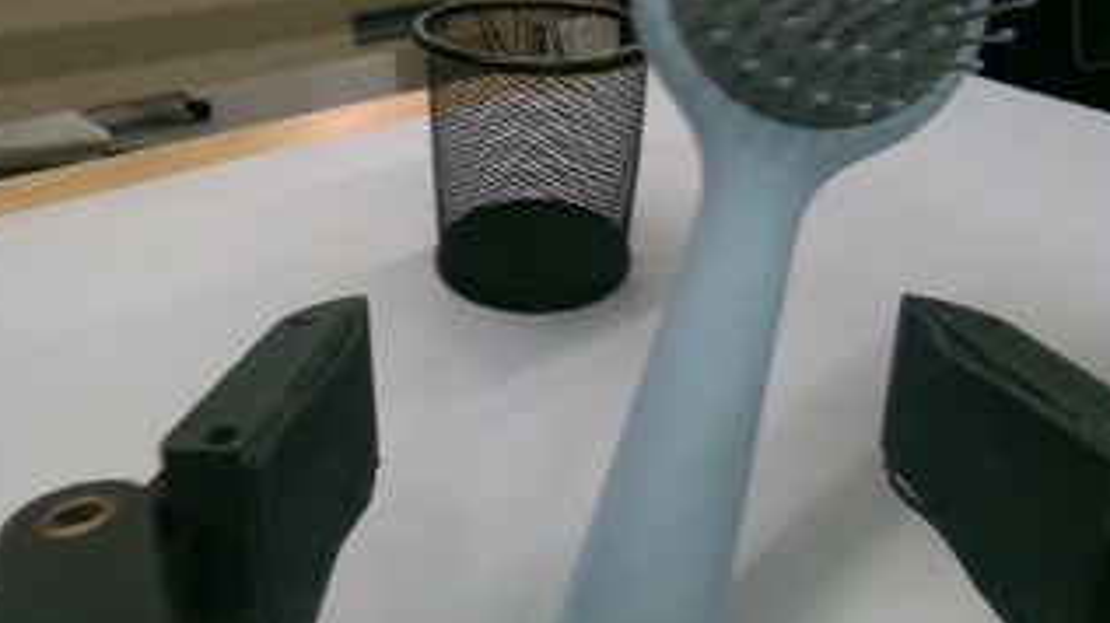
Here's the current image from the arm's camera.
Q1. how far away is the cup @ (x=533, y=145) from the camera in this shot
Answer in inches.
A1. 10.3 inches

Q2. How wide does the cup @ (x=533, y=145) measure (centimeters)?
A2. 7.5 centimeters

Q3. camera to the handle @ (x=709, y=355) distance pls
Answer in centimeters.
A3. 14.4 centimeters

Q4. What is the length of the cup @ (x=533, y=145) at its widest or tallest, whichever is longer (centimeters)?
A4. 12.3 centimeters

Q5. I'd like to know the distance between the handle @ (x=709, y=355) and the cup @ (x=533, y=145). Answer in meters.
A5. 0.138 meters

